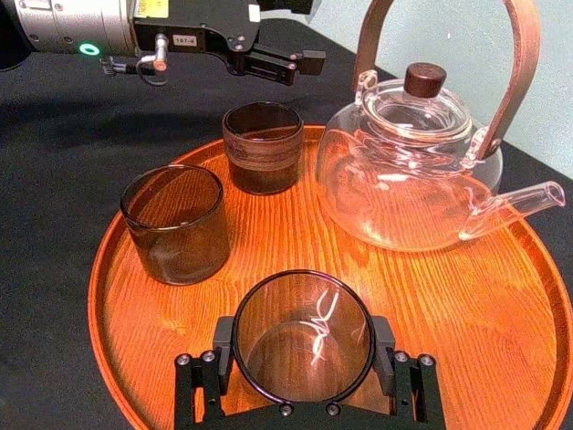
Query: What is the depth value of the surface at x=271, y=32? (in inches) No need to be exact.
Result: The depth is 28 inches.
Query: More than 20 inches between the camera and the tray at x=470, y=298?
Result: no
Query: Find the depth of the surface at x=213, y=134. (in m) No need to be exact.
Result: Roughly 0.42 metres from the viewpoint.
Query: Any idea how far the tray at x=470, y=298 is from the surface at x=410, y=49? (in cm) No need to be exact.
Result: Around 40 centimetres, point to point.
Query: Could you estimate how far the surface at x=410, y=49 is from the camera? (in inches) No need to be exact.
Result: Roughly 20 inches from the viewpoint.
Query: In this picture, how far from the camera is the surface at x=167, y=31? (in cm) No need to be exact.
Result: I'd estimate 28 centimetres.
